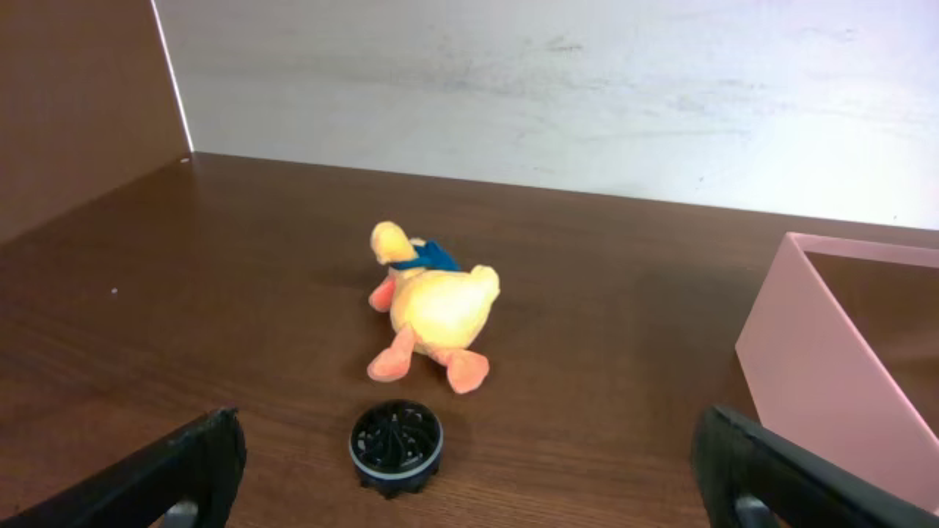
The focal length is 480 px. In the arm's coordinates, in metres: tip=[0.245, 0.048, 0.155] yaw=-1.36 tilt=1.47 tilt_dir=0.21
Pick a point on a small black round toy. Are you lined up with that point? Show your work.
Small black round toy: at (396, 440)
Spot straight below the gripper: below the image
Gap right in the image ~ -0.036 m
Gap up in the image ~ 0.106 m
Image right, in the arm's axes = (cos(yaw), sin(yaw)) = (cos(-1.36), sin(-1.36)) = (0.209, -0.978)
Image up, in the arm's axes = (-sin(yaw), cos(yaw)) = (0.978, 0.209)
Move = gap right * image right + gap up * image up = -0.036 * (0.209, -0.978) + 0.106 * (0.978, 0.209) = (0.096, 0.057) m
Goal = tip + move = (0.245, 0.048) + (0.096, 0.057) = (0.341, 0.105) m
Length of the move = sqrt(0.096**2 + 0.057**2) = 0.112 m
Lined up (within 0.02 m)? 0.112 >= 0.02, so no
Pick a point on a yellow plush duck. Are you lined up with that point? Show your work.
Yellow plush duck: at (435, 298)
Spot straight below the gripper: below the image
Gap right in the image ~ -0.022 m
Gap up in the image ~ 0.198 m
Image right, in the arm's axes = (cos(yaw), sin(yaw)) = (cos(-1.36), sin(-1.36)) = (0.209, -0.978)
Image up, in the arm's axes = (-sin(yaw), cos(yaw)) = (0.978, 0.209)
Move = gap right * image right + gap up * image up = -0.022 * (0.209, -0.978) + 0.198 * (0.978, 0.209) = (0.189, 0.063) m
Goal = tip + move = (0.245, 0.048) + (0.189, 0.063) = (0.434, 0.111) m
Length of the move = sqrt(0.189**2 + 0.063**2) = 0.199 m
Lined up (within 0.02 m)? 0.199 >= 0.02, so no
